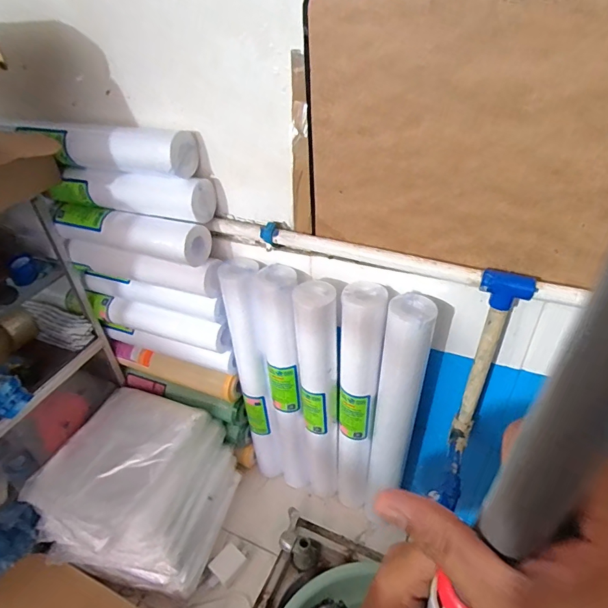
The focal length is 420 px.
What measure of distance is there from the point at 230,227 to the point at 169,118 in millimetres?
169

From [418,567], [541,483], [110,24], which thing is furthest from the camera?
[110,24]

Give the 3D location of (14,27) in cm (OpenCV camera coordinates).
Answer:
(-39.6, -37.7, 57.7)

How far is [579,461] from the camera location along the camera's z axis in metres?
0.13

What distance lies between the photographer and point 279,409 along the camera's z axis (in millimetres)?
751

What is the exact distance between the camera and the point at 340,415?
0.71 meters

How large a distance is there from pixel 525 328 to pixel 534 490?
0.43 m

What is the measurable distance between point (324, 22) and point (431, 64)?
112 millimetres

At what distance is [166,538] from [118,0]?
766 millimetres

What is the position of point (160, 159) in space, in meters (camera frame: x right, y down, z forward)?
(-0.189, -0.190, 0.558)

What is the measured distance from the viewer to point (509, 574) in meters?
0.17

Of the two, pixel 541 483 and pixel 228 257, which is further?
pixel 228 257

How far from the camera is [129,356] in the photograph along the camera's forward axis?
870 mm

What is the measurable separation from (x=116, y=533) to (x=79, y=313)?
390mm

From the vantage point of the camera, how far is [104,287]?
768 millimetres

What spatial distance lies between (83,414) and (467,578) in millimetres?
819

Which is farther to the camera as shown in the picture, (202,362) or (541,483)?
(202,362)

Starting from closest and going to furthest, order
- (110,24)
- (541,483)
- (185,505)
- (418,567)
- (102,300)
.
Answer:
(541,483) < (418,567) < (110,24) < (185,505) < (102,300)

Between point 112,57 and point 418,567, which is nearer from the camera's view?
point 418,567

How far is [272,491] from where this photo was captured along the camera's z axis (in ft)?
2.89

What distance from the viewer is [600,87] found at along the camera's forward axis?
0.37 m

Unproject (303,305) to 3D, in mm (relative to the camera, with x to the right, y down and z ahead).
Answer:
(0, 2, 555)

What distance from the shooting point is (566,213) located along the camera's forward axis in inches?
17.28
